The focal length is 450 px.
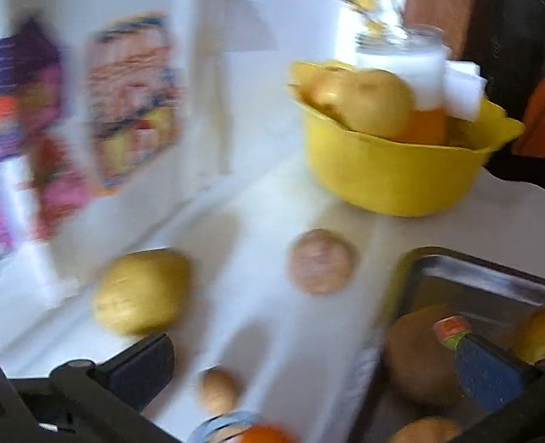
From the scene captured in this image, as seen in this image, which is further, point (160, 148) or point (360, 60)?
point (360, 60)

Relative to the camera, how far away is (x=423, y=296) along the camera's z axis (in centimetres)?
32.0

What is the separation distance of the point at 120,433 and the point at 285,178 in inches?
14.90

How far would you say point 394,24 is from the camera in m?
0.370

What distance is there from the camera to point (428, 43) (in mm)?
325

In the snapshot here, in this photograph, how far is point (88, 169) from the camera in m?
0.248

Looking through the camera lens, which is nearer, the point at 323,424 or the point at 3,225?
the point at 3,225

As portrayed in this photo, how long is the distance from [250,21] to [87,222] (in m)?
0.209

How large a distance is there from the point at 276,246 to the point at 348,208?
0.086 m

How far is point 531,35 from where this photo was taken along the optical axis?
1.890ft

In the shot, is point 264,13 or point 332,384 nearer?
point 332,384

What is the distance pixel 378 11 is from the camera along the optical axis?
37.3cm

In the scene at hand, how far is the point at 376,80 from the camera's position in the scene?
0.293 metres

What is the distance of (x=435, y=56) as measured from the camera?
32.3 cm

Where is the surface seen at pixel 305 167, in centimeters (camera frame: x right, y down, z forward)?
(3.4, -5.6, 45.5)

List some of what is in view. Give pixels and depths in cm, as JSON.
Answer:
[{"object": "tray", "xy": [519, 282], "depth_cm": 31.6}, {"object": "small brown fruit", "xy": [219, 389], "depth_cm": 23.2}, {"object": "small orange", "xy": [265, 440], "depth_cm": 20.4}, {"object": "yellow fruit", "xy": [141, 291], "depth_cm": 25.3}, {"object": "striped fruit", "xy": [321, 261], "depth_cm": 30.2}]

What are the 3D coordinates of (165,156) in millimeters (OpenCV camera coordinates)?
(-77, -46, 308)

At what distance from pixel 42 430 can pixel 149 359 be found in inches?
2.07
